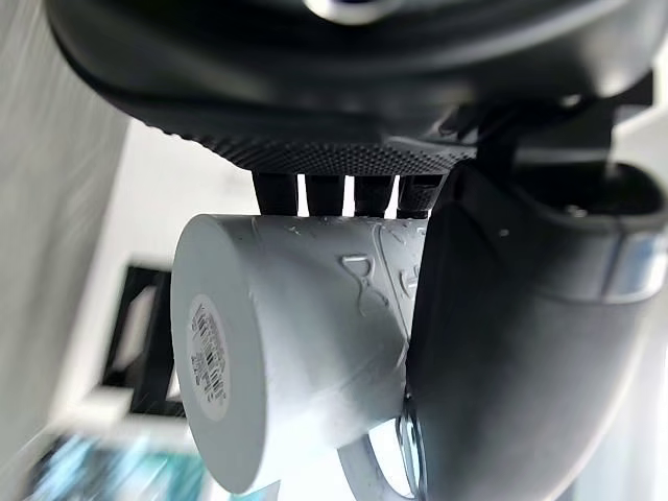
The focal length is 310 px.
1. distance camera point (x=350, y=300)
Approx. 7.3 centimetres.
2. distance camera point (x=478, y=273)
Approx. 5.1 centimetres.
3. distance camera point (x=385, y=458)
Approx. 8.0 centimetres.
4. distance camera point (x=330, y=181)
Approx. 11.6 centimetres.
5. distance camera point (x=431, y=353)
Approx. 6.1 centimetres.
